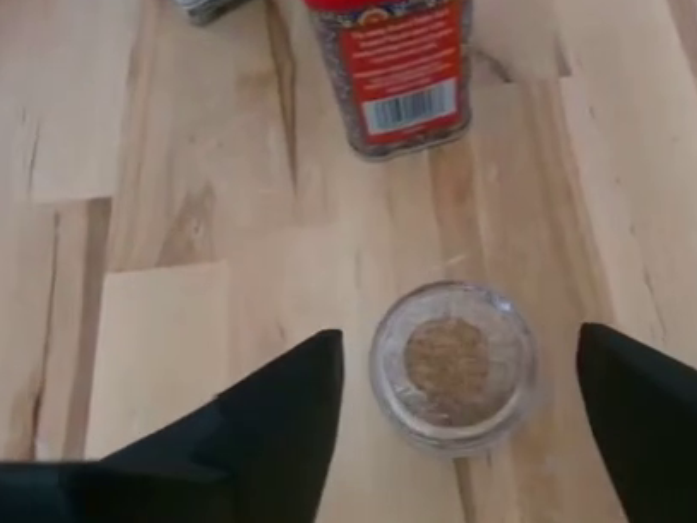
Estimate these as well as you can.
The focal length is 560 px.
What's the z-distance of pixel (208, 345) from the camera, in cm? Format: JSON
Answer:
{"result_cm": 19.3}
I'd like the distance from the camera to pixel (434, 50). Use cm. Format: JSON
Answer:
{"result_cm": 15.6}
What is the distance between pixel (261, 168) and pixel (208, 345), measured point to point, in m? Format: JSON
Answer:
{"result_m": 0.067}
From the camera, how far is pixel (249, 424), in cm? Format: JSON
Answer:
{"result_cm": 6.8}
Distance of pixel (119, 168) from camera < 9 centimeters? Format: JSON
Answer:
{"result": false}
